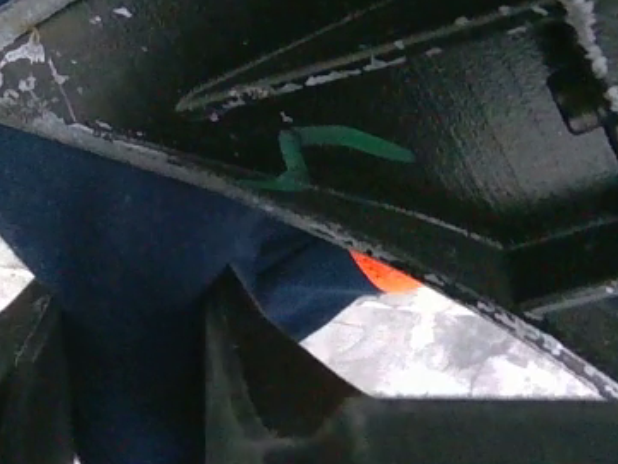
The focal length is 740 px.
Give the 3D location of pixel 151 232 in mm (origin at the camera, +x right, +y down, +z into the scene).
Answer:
(-26, 0, 117)

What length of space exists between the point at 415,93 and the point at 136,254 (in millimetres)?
52

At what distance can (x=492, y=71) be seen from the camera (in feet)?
0.289

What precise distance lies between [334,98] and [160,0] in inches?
0.98

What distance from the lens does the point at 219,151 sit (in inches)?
4.05

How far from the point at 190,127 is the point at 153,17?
0.055 feet

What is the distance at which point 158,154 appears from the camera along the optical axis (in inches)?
4.07

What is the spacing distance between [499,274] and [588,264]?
0.034 ft

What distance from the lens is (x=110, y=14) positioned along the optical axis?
92 millimetres

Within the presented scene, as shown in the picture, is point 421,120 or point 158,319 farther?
point 158,319

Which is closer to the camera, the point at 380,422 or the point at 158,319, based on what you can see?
the point at 380,422

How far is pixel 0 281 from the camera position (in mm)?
156

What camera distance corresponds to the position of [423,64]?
0.089 metres

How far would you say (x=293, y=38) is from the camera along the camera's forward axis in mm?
90

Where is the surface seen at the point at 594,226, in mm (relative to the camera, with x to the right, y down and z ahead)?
(34, -1, 99)

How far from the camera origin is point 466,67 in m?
0.088

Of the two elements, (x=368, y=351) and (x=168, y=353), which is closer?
(x=168, y=353)

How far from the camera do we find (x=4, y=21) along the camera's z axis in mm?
94

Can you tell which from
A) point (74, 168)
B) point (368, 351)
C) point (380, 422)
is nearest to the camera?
point (380, 422)

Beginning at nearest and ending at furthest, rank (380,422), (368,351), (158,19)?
(380,422), (158,19), (368,351)

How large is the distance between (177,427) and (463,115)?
7.0 cm

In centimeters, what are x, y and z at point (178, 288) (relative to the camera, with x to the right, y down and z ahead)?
(-2.2, 0.9, 12.1)
